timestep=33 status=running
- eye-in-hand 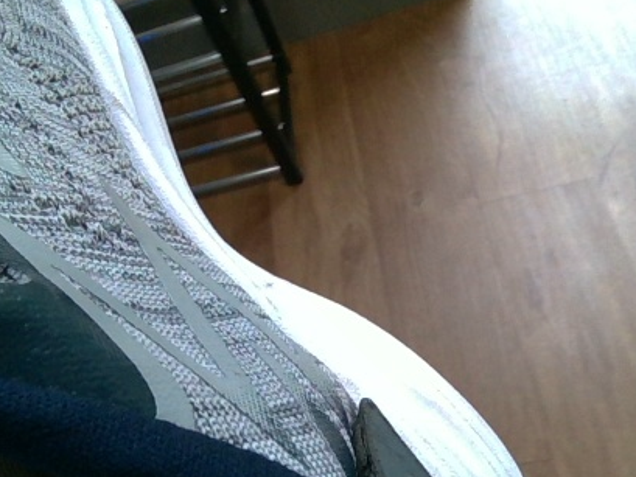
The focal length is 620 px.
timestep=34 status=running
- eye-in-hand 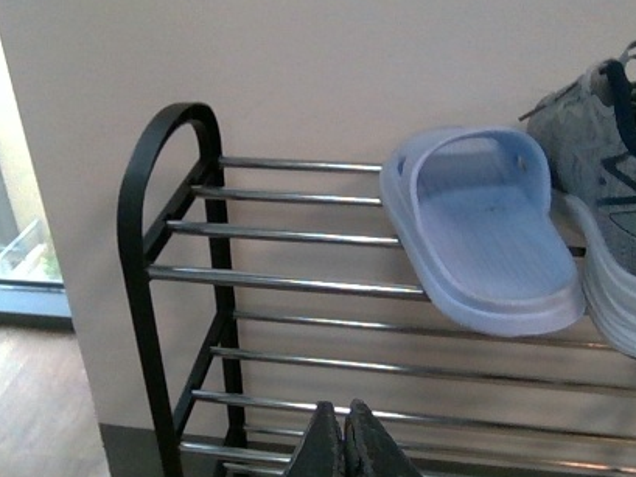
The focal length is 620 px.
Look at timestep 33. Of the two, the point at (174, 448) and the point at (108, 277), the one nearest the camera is the point at (174, 448).
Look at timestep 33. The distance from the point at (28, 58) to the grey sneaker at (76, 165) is 42 millimeters.
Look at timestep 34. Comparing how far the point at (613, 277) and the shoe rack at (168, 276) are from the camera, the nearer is the point at (613, 277).
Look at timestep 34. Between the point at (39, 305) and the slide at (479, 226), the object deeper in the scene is the point at (39, 305).
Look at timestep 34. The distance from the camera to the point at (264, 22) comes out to 505 millimeters.
